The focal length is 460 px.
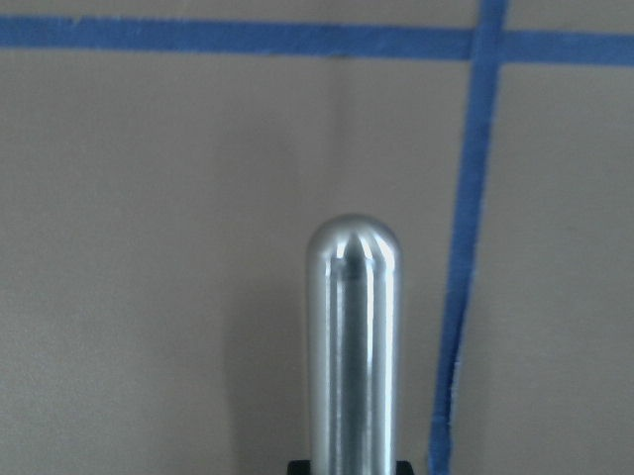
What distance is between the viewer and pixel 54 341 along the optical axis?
172 millimetres

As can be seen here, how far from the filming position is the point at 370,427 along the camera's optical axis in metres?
0.15

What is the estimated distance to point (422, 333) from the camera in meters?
0.17

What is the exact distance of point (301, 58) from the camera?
15.0 cm

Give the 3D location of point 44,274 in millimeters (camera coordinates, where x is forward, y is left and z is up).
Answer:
(166, 99, -12)

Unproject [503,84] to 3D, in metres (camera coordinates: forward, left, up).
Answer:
(0.152, -0.062, 0.052)

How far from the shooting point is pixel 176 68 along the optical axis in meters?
0.15

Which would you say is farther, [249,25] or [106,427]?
[106,427]

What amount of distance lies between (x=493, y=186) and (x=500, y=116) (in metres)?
0.02

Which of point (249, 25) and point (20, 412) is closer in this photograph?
point (249, 25)

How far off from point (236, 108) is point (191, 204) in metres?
0.04

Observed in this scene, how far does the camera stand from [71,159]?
15.7 centimetres

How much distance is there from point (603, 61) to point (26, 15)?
188 mm

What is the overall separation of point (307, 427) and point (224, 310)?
0.06 m

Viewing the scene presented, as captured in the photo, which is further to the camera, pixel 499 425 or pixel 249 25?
pixel 499 425

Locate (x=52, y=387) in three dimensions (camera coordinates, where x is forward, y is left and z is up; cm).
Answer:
(17.6, 10.2, -5.7)

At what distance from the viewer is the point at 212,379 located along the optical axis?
176mm

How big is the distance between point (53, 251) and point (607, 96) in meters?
0.20

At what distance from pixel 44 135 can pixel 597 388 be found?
0.731 feet

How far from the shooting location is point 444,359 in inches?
6.88

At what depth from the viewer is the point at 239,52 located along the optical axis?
5.87 inches
